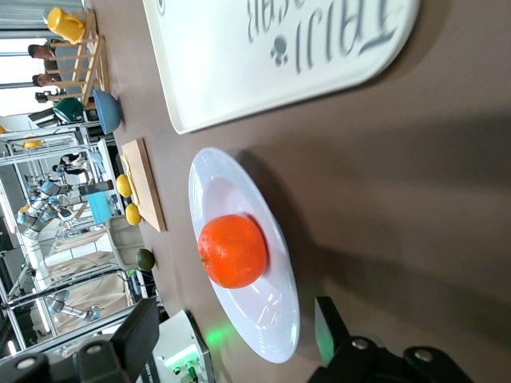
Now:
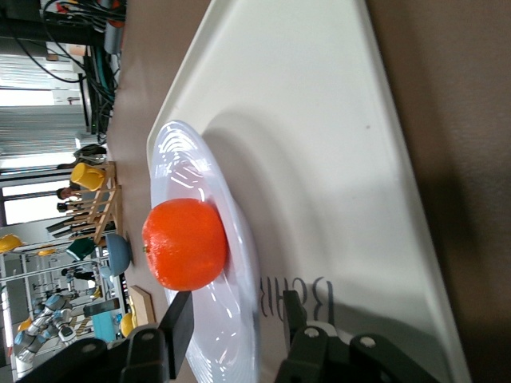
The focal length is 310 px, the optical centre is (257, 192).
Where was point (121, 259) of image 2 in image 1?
[111, 115]
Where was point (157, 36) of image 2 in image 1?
out of view
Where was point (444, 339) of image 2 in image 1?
out of view
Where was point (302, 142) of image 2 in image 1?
out of view
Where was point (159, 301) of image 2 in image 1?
[151, 136]
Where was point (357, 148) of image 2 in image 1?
out of view
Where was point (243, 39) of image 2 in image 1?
out of view
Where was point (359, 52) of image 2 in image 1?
out of view
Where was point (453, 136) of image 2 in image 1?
out of view
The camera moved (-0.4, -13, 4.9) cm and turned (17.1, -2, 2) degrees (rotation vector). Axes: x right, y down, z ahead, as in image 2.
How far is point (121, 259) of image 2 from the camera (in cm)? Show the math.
Match in image 1: (111, 115)
Lens distortion: small
Corrected for the turn = (111, 115) rotated by (-17.1, 2, -2) degrees = (127, 214)
Disparity in y = 214 − 259 = -45 px
Pixels from centre = 214 − 192 = 22 px
Depth = (focal length × move down − pixels from centre × move ahead) / disparity = (310 × (-13) − 22 × 4.9) / (-45) = (-4030 − 107.8) / (-45) = -4137.8 / (-45) = 92.0 cm
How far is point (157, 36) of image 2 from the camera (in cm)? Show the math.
Match in image 1: out of view, so can't triangulate
Depth ≈ 37.4 cm
